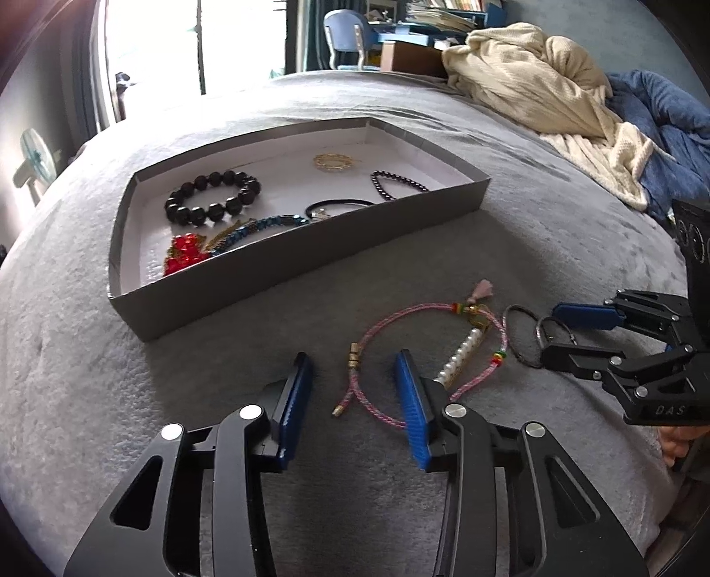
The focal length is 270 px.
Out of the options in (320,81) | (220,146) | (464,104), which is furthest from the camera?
(464,104)

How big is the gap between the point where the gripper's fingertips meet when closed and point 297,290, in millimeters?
52

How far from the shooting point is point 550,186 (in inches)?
13.02

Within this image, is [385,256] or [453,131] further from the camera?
[453,131]

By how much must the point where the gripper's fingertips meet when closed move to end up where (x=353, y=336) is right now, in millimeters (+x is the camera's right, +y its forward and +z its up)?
(-1, 4, 14)

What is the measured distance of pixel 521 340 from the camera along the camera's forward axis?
141 millimetres

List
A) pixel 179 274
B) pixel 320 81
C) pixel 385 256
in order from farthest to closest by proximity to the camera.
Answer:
pixel 320 81
pixel 385 256
pixel 179 274

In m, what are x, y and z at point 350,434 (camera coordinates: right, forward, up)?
(-0.002, 0.101, -0.058)

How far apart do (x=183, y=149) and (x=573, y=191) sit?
0.655m

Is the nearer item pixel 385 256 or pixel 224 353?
pixel 224 353

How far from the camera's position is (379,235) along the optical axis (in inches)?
6.85

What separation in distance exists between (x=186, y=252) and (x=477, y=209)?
0.788 feet

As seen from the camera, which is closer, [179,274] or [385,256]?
[179,274]

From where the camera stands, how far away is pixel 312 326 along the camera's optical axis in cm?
13.5

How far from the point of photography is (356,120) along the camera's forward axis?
0.976 ft

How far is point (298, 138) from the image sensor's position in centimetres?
27.3

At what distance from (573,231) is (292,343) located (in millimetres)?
324

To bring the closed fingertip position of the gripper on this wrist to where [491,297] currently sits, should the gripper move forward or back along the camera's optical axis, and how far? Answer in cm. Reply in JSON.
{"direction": "forward", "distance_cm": 3.1}

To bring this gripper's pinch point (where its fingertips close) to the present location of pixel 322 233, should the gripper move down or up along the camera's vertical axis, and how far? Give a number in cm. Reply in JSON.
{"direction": "up", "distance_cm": 6.6}

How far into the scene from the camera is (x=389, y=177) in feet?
0.835

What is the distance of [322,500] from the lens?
0.266 feet

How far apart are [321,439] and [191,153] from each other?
0.904 ft

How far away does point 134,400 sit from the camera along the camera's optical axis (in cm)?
9.4

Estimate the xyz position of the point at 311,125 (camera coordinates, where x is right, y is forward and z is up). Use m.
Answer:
(-0.050, 0.273, 0.195)

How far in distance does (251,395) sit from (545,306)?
7.58 inches

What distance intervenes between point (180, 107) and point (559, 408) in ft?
3.141

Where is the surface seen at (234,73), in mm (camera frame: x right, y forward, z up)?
(-1083, 1677, 1976)
